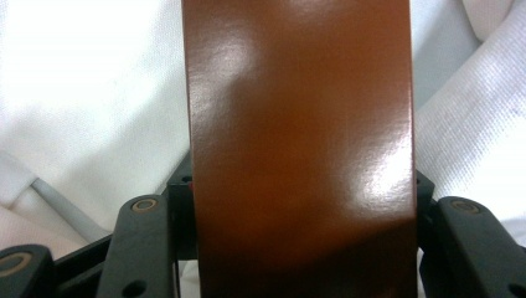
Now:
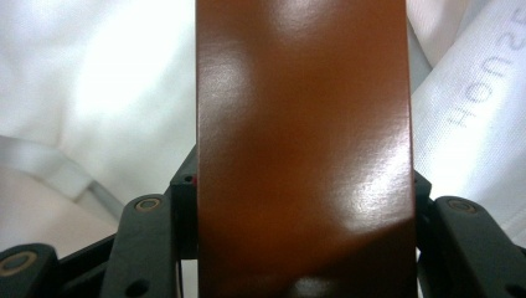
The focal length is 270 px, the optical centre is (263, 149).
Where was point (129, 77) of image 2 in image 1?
[73, 43]
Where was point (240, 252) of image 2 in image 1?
moved
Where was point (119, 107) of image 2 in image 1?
[63, 84]
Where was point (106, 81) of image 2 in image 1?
[40, 47]
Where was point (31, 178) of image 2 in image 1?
out of view
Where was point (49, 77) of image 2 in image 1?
out of view
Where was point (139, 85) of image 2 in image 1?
[88, 54]
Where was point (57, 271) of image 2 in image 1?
on the gripper
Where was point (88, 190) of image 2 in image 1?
[31, 191]
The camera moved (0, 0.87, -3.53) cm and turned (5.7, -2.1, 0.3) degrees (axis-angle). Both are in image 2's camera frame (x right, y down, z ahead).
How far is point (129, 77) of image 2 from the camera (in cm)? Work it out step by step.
Match in image 1: (73, 43)
Lens distortion: small
With the camera's turn undone = (73, 43) rotated by (-5.7, 2.1, -0.3) degrees = (93, 76)
Shift in x = 93 - 129 = -36 px
Pixels from centre = 93 - 263 = -170 px
Depth = (focal length × move right - pixels from centre × move ahead) / shift = (270 × 0 - (-170) × (-3.53)) / (-36) = (0 - 600.1) / (-36) = -600.1 / (-36) = 16.7 cm
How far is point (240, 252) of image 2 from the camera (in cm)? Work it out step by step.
Match in image 1: it moved, so can't triangulate
Depth by eye ≈ 7.0 cm
